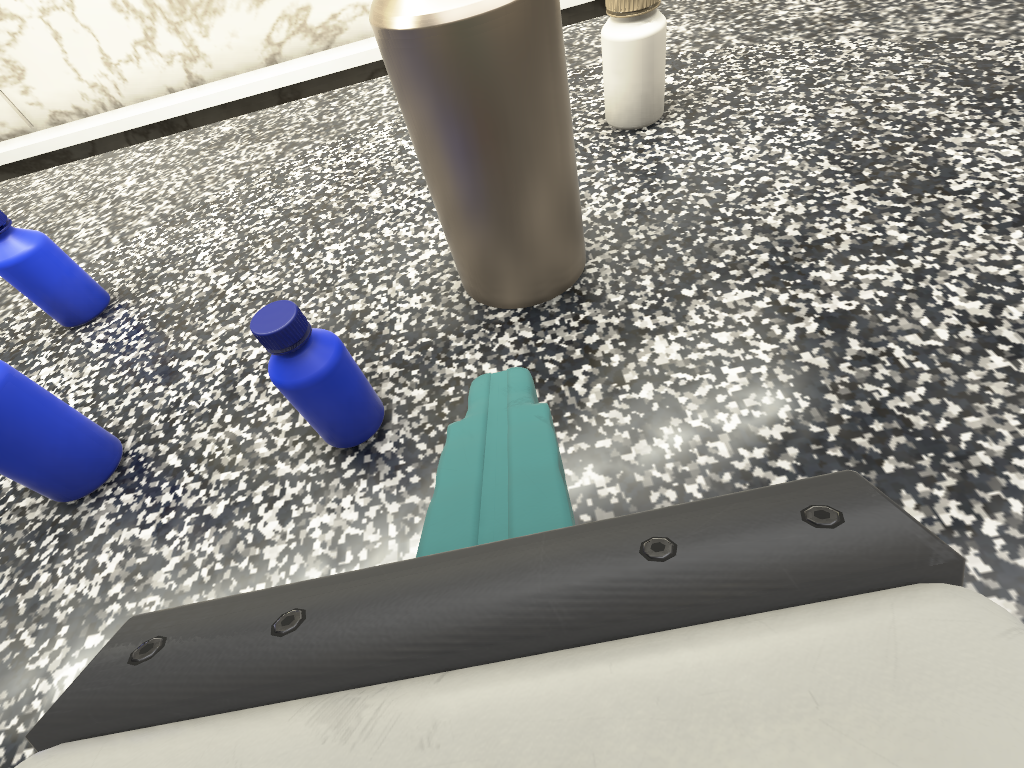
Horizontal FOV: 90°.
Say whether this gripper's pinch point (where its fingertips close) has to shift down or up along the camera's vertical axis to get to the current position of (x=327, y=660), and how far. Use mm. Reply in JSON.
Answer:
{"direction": "down", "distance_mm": 27}

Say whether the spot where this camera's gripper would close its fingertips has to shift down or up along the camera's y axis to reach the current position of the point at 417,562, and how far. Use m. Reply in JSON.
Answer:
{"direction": "down", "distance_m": 0.020}

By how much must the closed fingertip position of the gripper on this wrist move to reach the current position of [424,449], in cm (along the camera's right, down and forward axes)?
(-4.7, 3.1, 10.3)

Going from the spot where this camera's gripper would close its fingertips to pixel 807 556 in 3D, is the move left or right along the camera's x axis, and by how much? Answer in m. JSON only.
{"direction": "right", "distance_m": 0.036}

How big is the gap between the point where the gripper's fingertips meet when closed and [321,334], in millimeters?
126

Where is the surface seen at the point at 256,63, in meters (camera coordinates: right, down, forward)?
(-0.370, -0.464, 0.742)

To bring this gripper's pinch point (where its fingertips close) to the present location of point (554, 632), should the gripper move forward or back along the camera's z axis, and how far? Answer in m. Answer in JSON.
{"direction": "back", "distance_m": 0.128}

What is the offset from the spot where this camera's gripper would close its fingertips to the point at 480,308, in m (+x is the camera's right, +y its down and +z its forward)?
(-0.020, -0.058, 0.166)

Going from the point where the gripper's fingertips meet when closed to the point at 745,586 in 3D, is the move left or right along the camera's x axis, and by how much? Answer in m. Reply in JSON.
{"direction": "right", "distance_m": 0.028}

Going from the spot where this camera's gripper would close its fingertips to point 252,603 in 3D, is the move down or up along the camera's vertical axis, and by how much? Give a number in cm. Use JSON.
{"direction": "down", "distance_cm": 2.6}

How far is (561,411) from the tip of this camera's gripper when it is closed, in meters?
0.105

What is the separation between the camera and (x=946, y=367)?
257 millimetres

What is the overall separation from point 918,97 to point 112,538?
0.641 metres

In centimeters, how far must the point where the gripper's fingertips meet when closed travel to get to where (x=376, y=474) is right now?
13.0

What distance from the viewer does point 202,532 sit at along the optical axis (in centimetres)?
28.3

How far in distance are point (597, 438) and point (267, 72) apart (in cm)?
75.7

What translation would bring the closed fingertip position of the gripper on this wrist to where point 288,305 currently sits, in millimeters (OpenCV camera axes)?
(-105, -44, 59)

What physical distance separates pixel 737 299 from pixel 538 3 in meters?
0.191

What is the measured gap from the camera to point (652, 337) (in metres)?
0.306

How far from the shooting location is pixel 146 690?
64mm
